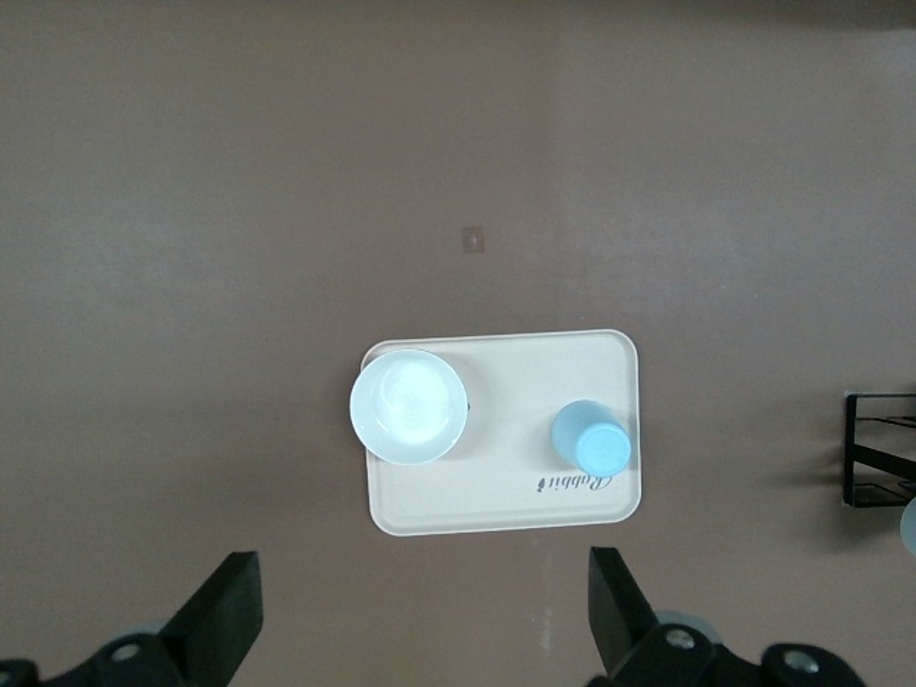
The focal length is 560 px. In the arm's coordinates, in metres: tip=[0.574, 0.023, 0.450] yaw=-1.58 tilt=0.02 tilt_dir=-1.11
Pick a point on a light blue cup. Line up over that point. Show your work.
Light blue cup: pixel (590, 440)
Where the gripper would land: (446, 377)
Offset right in the image ≈ 0.140 m
Offset up in the image ≈ -0.058 m
Image right, in the arm's axes = (cos(yaw), sin(yaw)) = (cos(-1.58), sin(-1.58)) = (-0.009, -1.000)
Image up, in the arm's axes = (-sin(yaw), cos(yaw)) = (1.000, -0.009)
Move = offset right × image right + offset up × image up = 0.140 × (-0.009, -1.000) + (-0.058) × (1.000, -0.009) = (-0.059, -0.139) m
Target = tip + move = (0.574, 0.023) + (-0.059, -0.139) = (0.515, -0.116) m
Length of the move = √((-0.059)² + (-0.139)²) = 0.151 m
Already lined up (within 0.02 m)? 0.151 ≥ 0.02, so no
